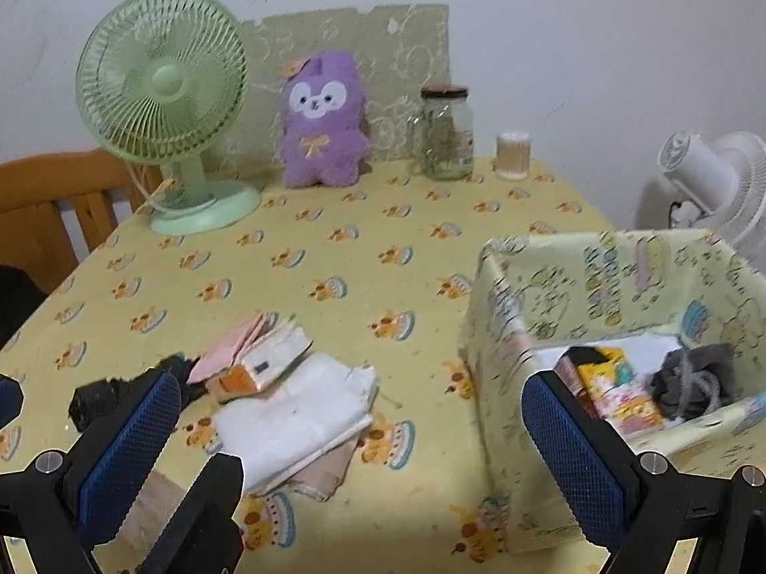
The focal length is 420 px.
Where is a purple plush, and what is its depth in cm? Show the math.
Position in the image: (325, 146)
Edges: (284, 119), (361, 118)
Size in pixels = √((361 - 284)² + (119 - 118)²) = 77 px
Real size ≈ 12.1 cm
Distance = focal length · real size / size in pixels = 420 · 12.1 / 77 = 66.0 cm
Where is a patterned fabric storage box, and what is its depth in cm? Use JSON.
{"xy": [586, 289], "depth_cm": 24.2}
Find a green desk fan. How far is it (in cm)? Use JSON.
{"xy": [160, 70], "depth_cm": 39.4}
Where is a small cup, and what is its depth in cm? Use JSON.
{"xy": [512, 146], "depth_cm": 58.2}
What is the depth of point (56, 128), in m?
0.69
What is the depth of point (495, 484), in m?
0.20
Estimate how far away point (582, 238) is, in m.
0.23
